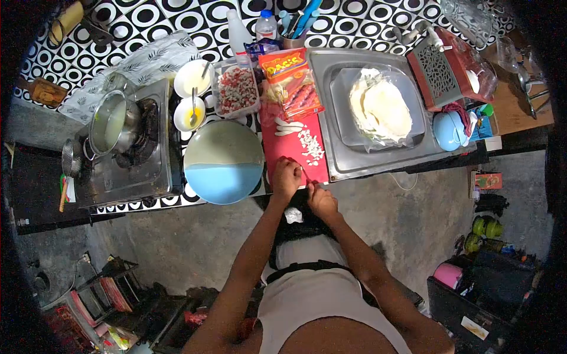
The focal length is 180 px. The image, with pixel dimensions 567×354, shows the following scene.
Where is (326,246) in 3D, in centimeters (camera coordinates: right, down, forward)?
(11.7, 19.7, 43.8)

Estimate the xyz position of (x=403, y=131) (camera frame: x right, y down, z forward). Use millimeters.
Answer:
(412, -138, 507)

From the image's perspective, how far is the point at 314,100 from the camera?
20.82 inches

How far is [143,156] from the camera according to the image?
1.432 feet

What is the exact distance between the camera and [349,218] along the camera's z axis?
4.177ft

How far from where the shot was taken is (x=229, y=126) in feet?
1.727

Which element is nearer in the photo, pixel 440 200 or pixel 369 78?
pixel 369 78

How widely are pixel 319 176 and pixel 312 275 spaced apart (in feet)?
0.998

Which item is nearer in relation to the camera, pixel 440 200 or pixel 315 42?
pixel 315 42

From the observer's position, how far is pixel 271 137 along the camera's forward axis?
56.5cm

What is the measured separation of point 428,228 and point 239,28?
2.102m

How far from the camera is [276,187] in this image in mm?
477

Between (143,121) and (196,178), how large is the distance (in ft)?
0.872

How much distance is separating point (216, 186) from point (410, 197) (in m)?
1.641

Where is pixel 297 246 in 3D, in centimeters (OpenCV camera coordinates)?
(4.1, 19.6, 44.4)

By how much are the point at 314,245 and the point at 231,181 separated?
0.991 ft

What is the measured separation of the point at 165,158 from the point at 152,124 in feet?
0.420

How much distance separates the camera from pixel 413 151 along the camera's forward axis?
0.572 metres

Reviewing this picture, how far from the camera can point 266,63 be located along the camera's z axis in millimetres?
481

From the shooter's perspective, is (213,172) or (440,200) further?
(440,200)

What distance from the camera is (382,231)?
1328 millimetres
